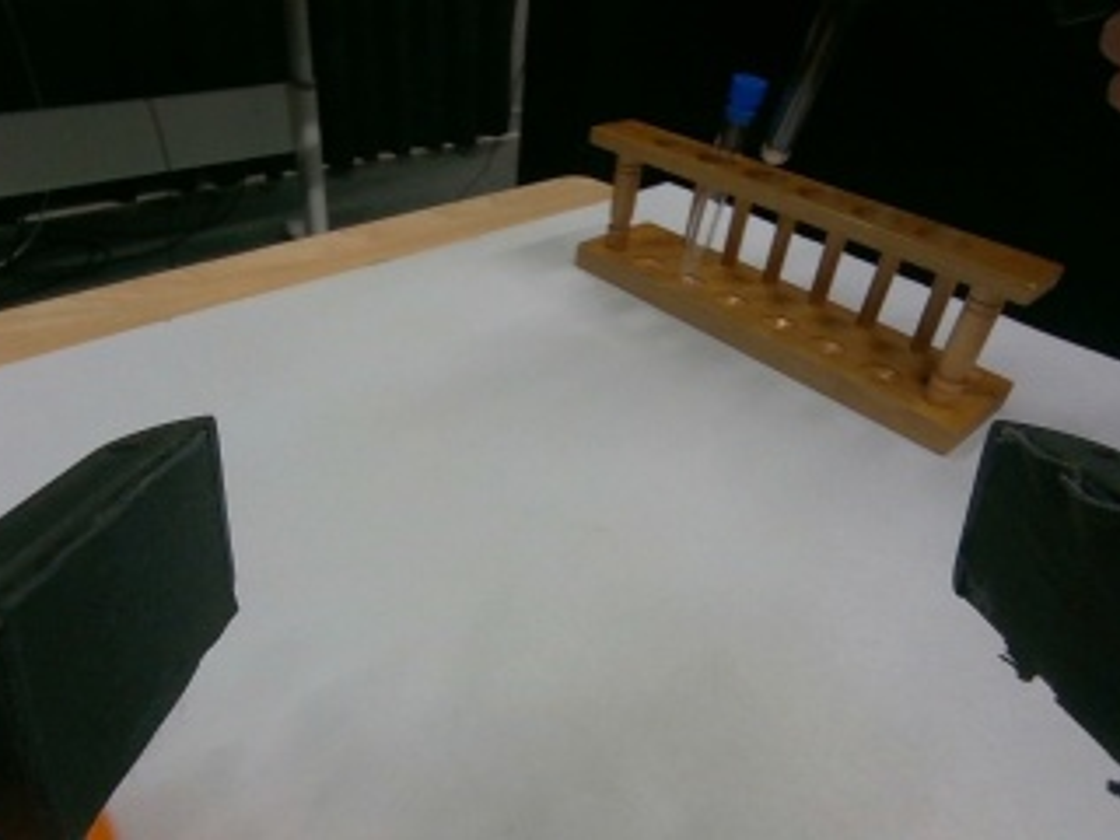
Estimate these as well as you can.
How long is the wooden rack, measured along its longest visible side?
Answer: Roughly 21.4 centimetres.
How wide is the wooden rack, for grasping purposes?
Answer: Maybe 8.9 centimetres.
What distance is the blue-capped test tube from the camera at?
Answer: 37.2 centimetres or so.
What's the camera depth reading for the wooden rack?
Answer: 36.7 centimetres.
